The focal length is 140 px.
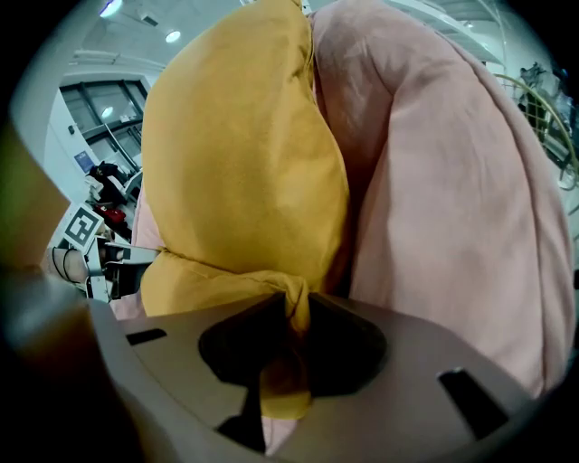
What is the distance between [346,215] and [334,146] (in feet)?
0.224

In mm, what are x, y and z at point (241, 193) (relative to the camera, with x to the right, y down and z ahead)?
(-45, -30, 112)

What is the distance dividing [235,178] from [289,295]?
10.7cm

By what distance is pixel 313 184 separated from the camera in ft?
0.368

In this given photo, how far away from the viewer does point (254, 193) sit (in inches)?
4.34

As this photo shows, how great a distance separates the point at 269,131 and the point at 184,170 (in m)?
0.095

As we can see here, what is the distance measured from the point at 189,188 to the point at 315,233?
5.14 inches

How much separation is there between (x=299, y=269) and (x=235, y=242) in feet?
0.206

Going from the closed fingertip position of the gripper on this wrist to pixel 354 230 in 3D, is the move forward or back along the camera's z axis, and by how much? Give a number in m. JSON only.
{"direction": "forward", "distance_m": 0.022}

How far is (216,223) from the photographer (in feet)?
0.385

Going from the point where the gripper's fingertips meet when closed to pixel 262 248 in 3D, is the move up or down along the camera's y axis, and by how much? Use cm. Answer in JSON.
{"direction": "up", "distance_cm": 3.6}

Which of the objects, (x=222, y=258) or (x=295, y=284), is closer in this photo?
(x=295, y=284)

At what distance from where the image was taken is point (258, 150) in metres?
0.104

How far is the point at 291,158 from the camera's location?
0.108 metres

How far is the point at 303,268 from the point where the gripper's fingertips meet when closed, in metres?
0.026

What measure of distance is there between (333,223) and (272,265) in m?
0.065

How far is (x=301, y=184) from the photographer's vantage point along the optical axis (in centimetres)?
11.0

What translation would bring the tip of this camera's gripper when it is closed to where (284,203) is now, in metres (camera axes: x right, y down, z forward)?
(0.000, -0.073, 0.003)

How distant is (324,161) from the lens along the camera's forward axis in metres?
0.114

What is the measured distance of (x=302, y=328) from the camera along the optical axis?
9.3 centimetres

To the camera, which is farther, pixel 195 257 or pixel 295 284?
pixel 195 257

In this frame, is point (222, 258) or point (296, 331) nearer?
point (296, 331)

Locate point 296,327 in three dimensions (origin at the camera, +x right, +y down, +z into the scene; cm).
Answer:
(0.2, 7.9, 9.4)

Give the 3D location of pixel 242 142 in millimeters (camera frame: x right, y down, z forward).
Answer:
(-46, -76, 105)

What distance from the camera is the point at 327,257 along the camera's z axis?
0.389 feet
